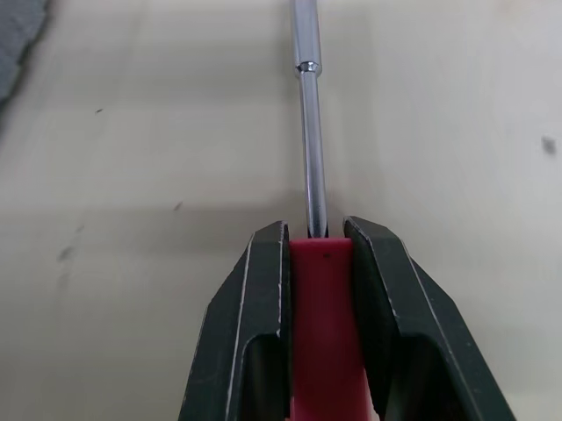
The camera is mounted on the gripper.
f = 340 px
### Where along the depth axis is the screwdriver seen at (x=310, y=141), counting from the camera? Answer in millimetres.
about 102 millimetres

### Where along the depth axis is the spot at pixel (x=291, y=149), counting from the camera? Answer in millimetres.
about 106 millimetres

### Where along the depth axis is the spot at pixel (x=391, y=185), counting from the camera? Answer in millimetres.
about 102 millimetres

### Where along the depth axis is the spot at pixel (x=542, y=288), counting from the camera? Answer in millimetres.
about 92 millimetres

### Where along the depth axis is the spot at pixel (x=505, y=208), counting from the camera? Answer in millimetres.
about 100 millimetres

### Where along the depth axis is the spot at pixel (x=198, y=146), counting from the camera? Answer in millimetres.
about 108 millimetres

